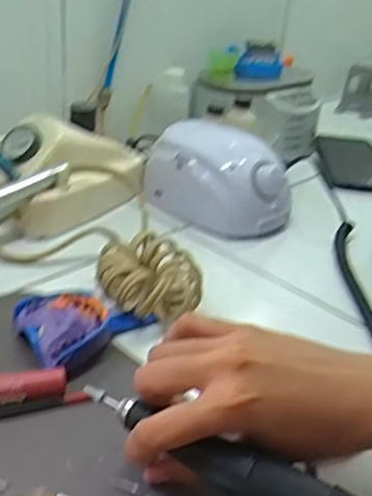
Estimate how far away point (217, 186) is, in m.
0.586
